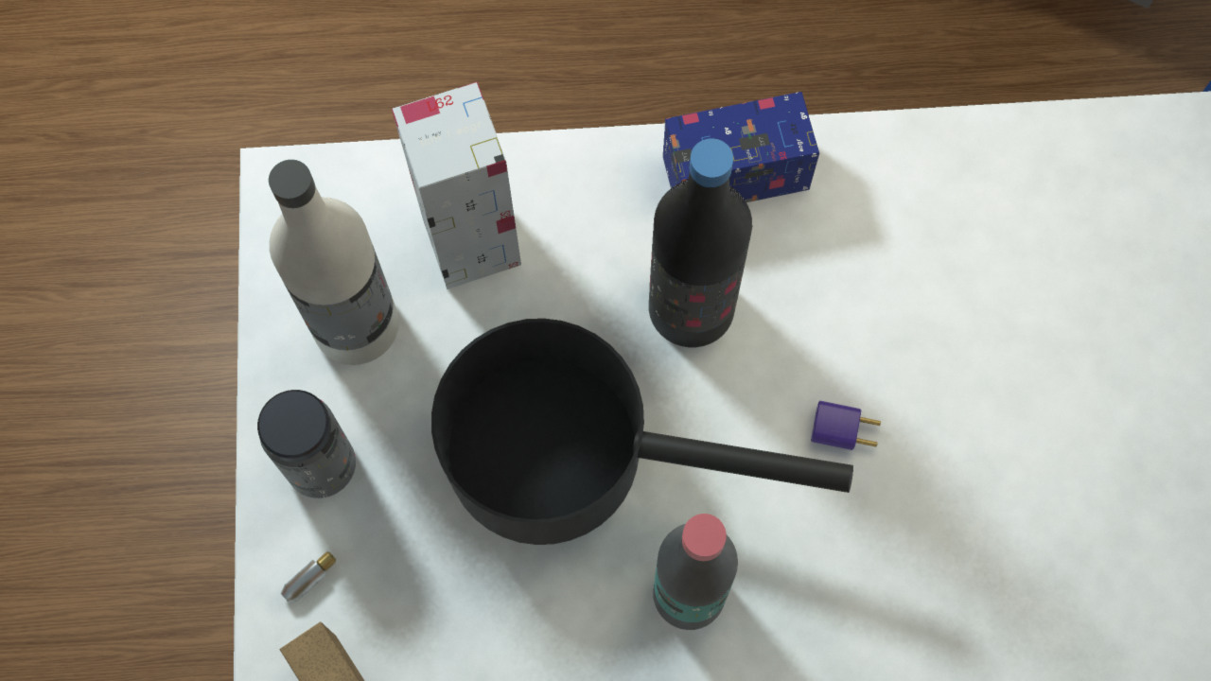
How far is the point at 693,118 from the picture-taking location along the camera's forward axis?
4.499 ft

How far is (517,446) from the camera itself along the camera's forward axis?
4.435ft

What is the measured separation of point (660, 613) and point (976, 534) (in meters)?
0.27

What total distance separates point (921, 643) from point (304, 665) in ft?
1.63

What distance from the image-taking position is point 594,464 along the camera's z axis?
4.417ft

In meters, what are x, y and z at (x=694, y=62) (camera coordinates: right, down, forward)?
(0.142, -0.440, 2.518)

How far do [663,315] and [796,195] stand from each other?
189mm

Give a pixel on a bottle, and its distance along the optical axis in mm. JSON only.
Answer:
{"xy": [694, 572], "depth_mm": 1143}

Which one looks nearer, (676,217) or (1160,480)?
(676,217)

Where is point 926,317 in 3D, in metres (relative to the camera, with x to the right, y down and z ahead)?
(0.282, -0.020, 1.393)

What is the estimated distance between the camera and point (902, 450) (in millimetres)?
1354

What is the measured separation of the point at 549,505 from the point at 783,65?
4.442 ft

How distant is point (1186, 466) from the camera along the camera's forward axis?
4.422 ft

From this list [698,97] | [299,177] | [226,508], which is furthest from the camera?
[698,97]

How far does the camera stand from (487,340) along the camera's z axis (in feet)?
4.26

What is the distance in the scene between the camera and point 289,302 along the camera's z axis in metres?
1.40

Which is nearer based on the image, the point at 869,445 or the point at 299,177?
the point at 299,177

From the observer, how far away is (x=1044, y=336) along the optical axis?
138.7 cm
